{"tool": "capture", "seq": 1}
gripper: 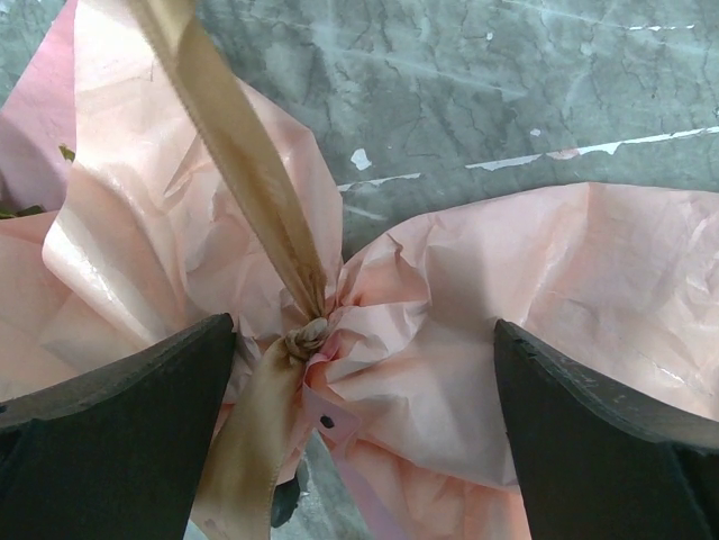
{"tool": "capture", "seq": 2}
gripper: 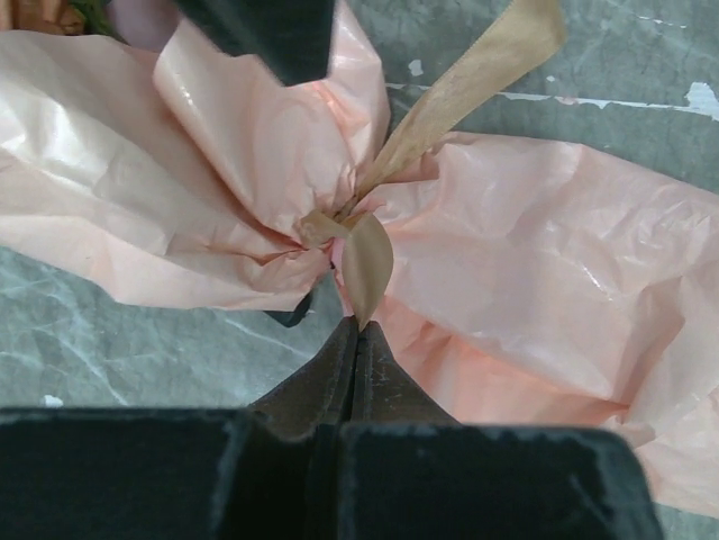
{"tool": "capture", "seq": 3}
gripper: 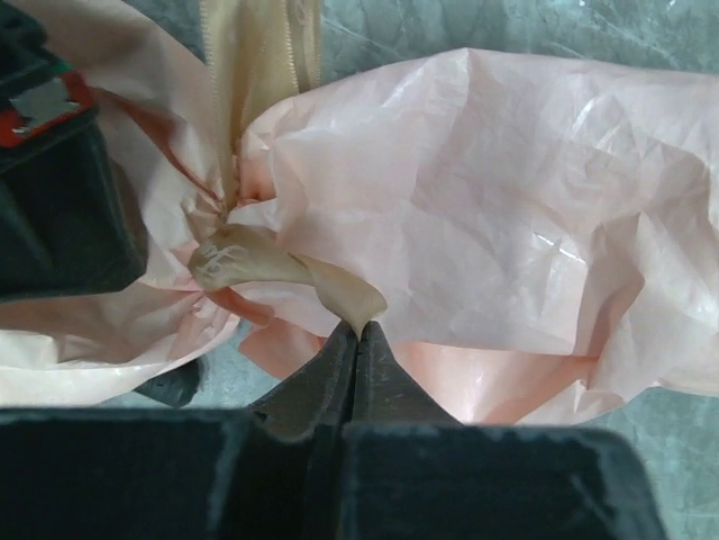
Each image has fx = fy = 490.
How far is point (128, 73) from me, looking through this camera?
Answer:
165 mm
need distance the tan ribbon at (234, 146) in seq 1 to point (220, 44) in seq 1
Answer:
102 mm
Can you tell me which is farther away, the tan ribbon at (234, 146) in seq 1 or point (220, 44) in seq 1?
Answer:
point (220, 44) in seq 1
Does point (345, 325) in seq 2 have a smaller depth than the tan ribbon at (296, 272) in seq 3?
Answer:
yes
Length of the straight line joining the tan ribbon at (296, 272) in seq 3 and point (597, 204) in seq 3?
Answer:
112 mm
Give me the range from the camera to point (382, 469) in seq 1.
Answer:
134 mm
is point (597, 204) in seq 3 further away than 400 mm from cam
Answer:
no
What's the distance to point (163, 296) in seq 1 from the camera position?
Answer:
145 mm
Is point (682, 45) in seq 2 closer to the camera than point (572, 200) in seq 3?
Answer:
no
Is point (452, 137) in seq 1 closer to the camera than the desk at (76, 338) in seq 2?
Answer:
yes
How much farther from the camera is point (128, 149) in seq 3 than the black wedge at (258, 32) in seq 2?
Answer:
68 mm
